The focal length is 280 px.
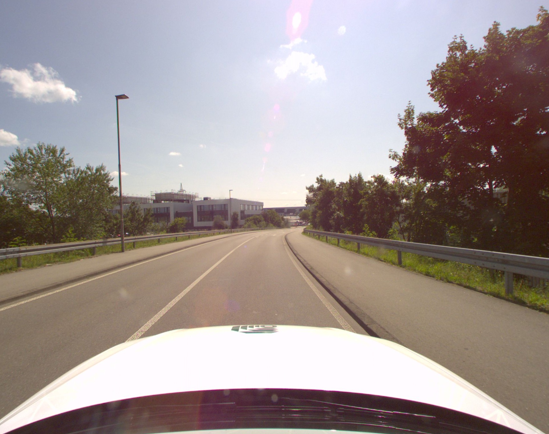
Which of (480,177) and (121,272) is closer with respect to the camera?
(121,272)

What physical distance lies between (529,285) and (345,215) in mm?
19882

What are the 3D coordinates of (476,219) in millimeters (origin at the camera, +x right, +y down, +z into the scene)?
(8420, 117, 12580)

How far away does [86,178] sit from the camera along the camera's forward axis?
48.1 ft

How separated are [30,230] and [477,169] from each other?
2138cm

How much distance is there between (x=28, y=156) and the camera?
13753 mm

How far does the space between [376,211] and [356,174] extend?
15.2ft

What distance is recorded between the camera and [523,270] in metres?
4.78

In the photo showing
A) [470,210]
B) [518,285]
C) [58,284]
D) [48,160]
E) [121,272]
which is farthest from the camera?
[48,160]

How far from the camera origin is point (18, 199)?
13187 millimetres

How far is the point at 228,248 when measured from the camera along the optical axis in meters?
17.5

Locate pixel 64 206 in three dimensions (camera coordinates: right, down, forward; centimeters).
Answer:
(-1047, -50, 1292)

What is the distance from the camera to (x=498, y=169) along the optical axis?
35.4ft

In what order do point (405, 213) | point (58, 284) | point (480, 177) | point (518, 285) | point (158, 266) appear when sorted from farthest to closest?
1. point (405, 213)
2. point (480, 177)
3. point (158, 266)
4. point (58, 284)
5. point (518, 285)

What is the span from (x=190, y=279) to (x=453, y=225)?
459 inches

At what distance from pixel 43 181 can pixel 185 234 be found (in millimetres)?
15109

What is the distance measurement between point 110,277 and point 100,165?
1192cm

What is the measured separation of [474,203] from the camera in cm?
1305

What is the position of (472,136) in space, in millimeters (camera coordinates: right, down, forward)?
(7428, -3010, 11351)

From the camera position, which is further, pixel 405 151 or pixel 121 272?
pixel 405 151

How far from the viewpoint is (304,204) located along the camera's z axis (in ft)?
173

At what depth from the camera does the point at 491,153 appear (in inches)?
515
